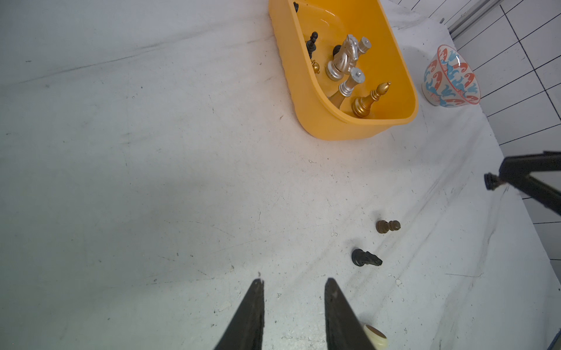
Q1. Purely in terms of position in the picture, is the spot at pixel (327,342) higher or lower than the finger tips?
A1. lower

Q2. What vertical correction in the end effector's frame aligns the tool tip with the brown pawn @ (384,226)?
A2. down by 7.5cm

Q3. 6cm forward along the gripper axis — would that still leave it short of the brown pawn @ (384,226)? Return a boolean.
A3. true

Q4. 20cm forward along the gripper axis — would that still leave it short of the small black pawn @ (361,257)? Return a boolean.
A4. false

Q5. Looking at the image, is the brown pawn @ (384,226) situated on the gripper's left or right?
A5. right

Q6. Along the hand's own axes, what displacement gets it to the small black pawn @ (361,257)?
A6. right by 7.8cm, down by 8.4cm, forward by 9.3cm

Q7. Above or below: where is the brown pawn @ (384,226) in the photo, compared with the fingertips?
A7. above

